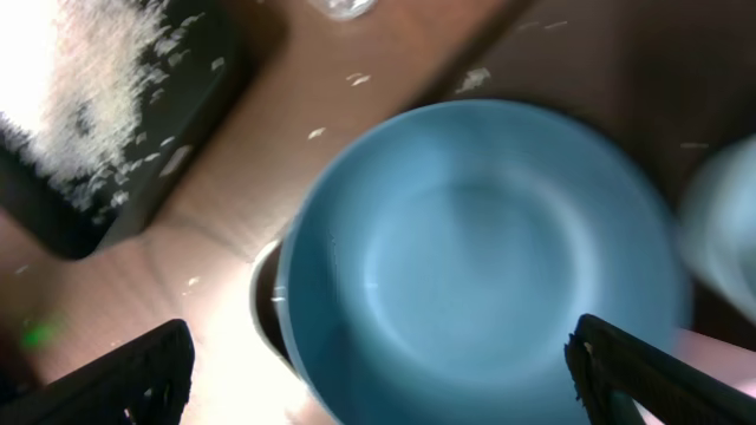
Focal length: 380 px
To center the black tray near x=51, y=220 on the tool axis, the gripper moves 22.5 centimetres to the left and 4.4 centimetres down.
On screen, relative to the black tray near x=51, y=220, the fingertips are lower.
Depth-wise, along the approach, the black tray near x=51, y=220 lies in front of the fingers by 16.3 centimetres.
